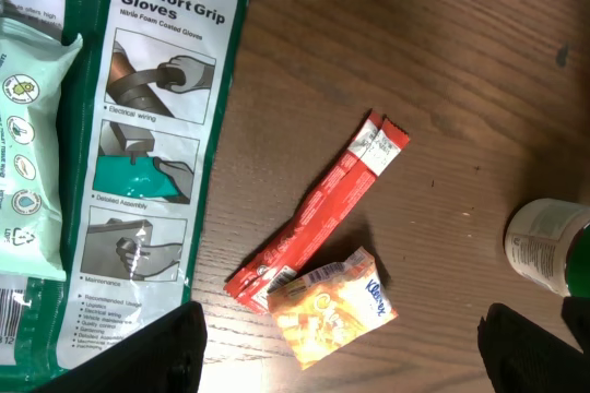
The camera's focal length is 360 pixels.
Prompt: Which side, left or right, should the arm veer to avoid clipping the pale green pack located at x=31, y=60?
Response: right

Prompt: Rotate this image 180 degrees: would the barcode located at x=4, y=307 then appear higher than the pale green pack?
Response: yes

